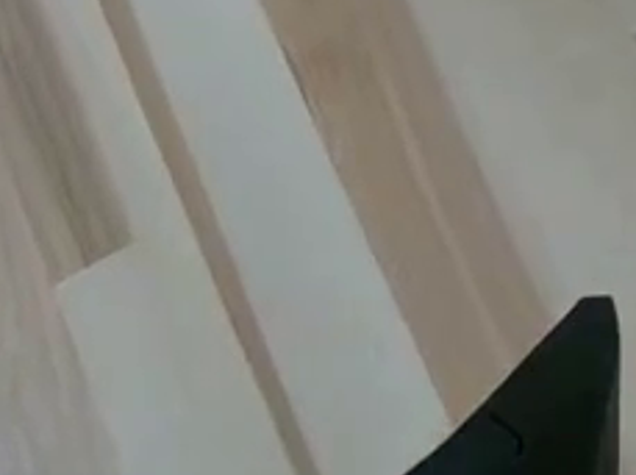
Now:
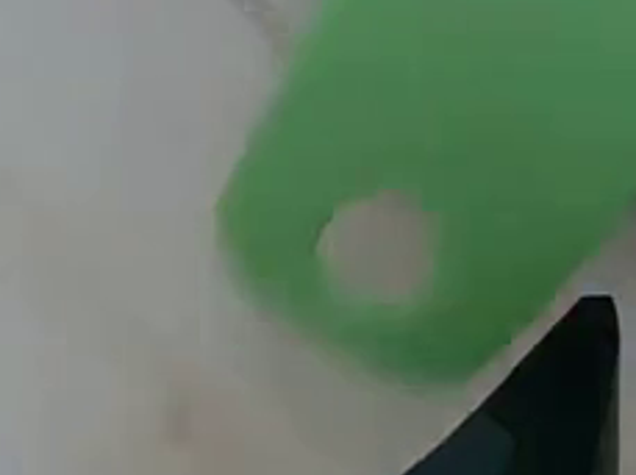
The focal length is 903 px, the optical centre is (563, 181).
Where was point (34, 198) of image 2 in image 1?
out of view
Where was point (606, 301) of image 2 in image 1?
on the gripper
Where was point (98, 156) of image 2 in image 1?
out of view
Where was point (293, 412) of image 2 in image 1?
out of view
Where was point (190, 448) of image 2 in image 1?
out of view
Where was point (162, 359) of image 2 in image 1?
out of view
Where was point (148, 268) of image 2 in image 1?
out of view
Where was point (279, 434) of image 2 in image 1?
out of view
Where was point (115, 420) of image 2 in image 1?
out of view
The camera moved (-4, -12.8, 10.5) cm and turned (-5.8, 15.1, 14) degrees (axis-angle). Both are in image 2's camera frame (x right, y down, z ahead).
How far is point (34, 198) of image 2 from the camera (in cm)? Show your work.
In image 1: out of view, so can't triangulate
Depth by eye ≈ 12.9 cm
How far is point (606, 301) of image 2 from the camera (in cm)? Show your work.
In image 1: it moves with the camera, so can't triangulate
Depth by eye ≈ 10.4 cm
